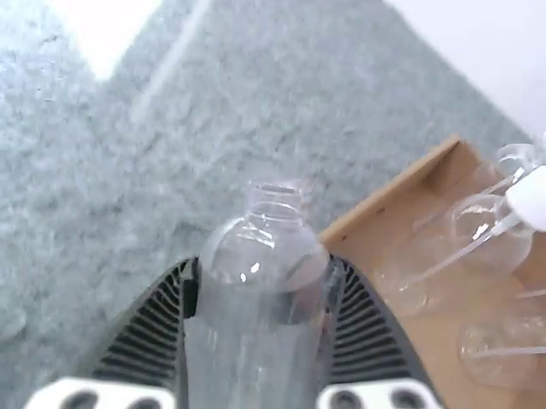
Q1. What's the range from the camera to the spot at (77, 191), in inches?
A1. 8.7 inches

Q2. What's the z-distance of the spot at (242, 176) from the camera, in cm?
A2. 25.7 centimeters

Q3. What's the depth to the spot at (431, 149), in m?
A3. 0.328 meters

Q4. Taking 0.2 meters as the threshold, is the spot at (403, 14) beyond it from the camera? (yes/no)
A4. Yes

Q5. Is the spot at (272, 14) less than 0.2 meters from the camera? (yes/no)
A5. No

